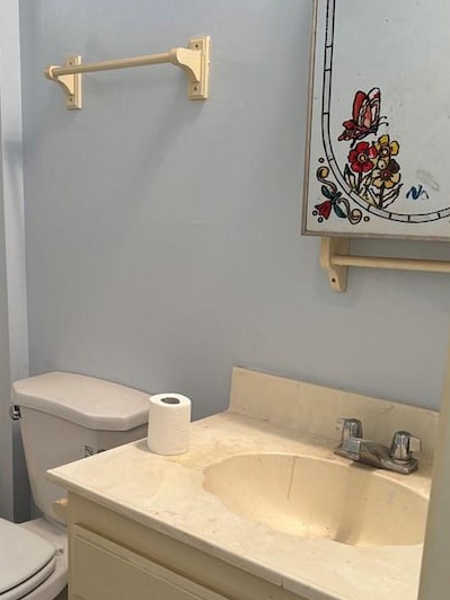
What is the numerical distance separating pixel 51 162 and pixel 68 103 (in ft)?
0.55

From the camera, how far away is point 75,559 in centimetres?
119

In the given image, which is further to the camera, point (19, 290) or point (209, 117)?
point (19, 290)

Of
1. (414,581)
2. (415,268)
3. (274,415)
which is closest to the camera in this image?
(414,581)

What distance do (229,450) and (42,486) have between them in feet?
2.25

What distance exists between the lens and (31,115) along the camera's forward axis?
6.20 ft

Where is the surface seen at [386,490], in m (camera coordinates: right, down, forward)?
(0.28, 0.33, 1.22)

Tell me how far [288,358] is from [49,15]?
108 centimetres

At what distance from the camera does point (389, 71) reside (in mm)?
1239

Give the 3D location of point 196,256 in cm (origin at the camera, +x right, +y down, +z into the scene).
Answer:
(-7, -10, 160)

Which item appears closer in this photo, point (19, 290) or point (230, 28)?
point (230, 28)

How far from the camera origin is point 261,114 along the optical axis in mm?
1456

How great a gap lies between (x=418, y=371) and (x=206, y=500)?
0.48 m

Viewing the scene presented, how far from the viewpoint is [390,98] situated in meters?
1.24

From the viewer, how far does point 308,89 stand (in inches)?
53.3

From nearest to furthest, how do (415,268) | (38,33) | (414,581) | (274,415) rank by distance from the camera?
(414,581)
(415,268)
(274,415)
(38,33)

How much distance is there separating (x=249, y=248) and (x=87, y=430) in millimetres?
564

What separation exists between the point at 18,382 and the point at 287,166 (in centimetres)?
88

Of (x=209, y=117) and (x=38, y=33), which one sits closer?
(x=209, y=117)

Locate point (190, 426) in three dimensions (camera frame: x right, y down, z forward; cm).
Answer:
(-7, 25, 134)

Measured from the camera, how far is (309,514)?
4.26ft

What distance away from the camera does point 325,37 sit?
51.2 inches

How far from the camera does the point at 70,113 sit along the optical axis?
5.92 ft
